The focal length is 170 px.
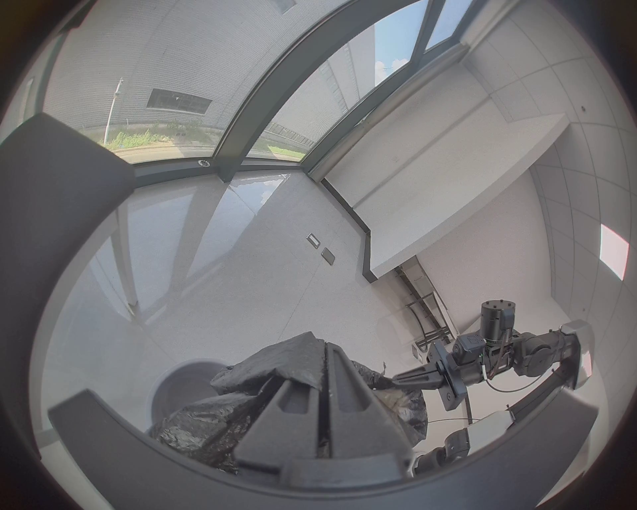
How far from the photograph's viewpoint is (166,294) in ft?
1.405

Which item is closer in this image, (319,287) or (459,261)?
(319,287)

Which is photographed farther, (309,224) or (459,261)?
(459,261)

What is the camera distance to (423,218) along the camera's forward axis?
152.0 cm

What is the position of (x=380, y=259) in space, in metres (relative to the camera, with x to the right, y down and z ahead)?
(0.600, 0.026, 1.641)

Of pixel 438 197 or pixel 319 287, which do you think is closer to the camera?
pixel 319 287

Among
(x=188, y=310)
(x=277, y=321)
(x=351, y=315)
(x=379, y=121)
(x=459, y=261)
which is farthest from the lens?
(x=459, y=261)

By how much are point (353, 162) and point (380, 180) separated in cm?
47.3

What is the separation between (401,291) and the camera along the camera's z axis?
94.36 inches

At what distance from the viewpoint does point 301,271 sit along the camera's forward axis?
0.999 m

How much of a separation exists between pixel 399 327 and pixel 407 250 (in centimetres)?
83.3

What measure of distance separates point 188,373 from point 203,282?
0.373 meters

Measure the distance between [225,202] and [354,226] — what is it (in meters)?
1.840

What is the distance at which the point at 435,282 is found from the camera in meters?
2.552

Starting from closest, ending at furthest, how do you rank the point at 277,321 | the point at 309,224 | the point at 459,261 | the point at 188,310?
the point at 188,310, the point at 277,321, the point at 309,224, the point at 459,261

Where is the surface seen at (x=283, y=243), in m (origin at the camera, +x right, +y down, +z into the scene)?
(-0.220, -0.081, 1.026)

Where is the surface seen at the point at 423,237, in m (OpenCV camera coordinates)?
(0.887, -0.165, 1.322)

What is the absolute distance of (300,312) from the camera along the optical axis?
2.673ft

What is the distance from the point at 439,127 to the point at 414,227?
1660 mm

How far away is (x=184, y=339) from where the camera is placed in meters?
0.402

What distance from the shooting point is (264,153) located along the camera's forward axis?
52.08 inches

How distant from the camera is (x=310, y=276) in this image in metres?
1.037

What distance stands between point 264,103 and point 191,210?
639 mm
